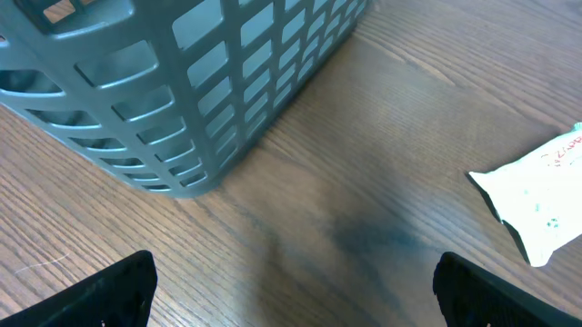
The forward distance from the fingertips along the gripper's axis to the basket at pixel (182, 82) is 5.6 centimeters.
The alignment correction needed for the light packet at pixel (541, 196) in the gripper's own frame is 20.2 centimeters right and 5.6 centimeters down.
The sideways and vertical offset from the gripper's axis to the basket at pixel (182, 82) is 4.6 centimeters left and 4.9 centimeters up.
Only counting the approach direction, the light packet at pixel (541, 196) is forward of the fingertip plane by 13.1 centimeters.
